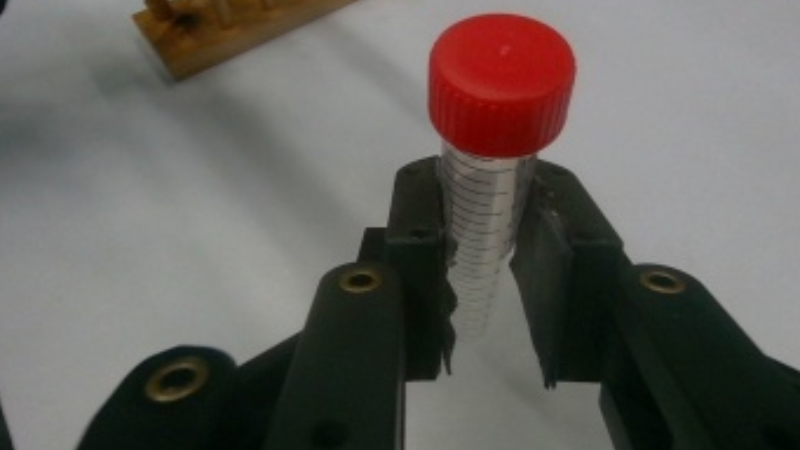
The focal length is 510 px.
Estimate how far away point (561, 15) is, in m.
0.349
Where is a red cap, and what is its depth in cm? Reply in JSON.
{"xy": [503, 69], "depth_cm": 6.5}
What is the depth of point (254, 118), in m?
0.295
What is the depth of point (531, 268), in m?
0.089
